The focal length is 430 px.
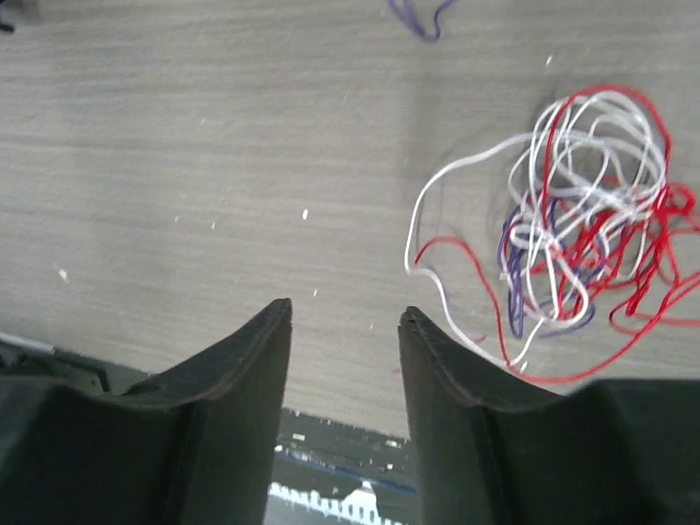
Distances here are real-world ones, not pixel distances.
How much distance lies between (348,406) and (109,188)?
0.884 ft

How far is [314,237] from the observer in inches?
12.11

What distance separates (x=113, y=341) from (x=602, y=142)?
0.453 metres

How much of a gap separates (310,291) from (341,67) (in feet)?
0.523

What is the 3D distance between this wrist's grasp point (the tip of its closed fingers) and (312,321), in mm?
194

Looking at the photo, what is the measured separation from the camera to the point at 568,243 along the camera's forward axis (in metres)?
0.240

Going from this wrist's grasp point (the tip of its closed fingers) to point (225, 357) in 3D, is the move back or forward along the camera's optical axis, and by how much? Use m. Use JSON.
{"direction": "back", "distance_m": 0.056}

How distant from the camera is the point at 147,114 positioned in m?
0.310

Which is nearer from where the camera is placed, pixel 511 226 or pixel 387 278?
pixel 511 226

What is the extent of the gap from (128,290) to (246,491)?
1.164 feet

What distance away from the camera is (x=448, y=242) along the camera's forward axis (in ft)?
0.910

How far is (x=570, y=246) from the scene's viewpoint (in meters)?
0.239

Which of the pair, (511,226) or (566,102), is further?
(511,226)

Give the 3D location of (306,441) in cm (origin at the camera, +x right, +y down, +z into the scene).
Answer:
(-4.2, 16.8, 40.1)

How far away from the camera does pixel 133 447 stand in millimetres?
50

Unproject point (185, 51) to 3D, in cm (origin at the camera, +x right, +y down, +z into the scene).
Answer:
(-11.0, -13.9, 28.0)

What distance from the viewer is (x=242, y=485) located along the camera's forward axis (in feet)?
0.290

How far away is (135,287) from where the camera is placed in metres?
0.389

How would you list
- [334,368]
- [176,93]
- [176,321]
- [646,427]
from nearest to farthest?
[646,427] → [176,93] → [334,368] → [176,321]

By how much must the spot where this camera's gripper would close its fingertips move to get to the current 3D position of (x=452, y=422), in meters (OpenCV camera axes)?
(0.020, 0.010, -0.074)

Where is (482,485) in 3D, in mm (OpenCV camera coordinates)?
(19, 33, 62)

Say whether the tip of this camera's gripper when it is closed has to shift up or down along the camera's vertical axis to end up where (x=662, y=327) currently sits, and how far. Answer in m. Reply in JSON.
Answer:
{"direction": "down", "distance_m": 0.022}

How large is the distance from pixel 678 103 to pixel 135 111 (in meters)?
0.338

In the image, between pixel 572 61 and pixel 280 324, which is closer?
pixel 280 324

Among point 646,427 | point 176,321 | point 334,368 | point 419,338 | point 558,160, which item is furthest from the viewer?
point 176,321

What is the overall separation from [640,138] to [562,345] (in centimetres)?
13.4

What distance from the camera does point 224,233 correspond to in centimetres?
33.2
